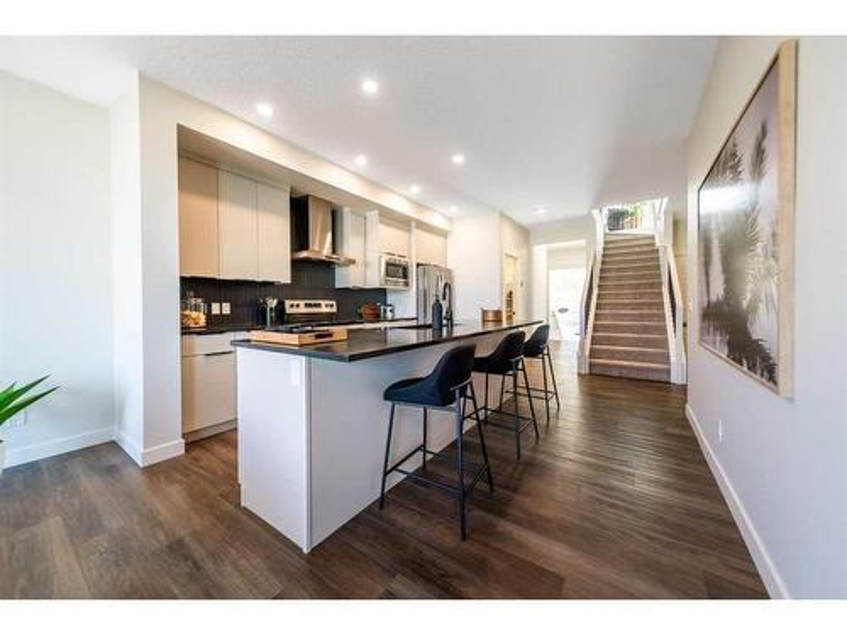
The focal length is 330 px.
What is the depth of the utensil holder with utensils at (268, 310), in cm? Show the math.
Endpoints: (269, 296), (270, 327)
Real size ≈ 33.6 cm
Size in pixels = √((270 - 269)² + (327 - 296)²) = 31 px
Depth = focal length × real size / size in pixels = 330 × 33.6 / 31 = 357.7 cm
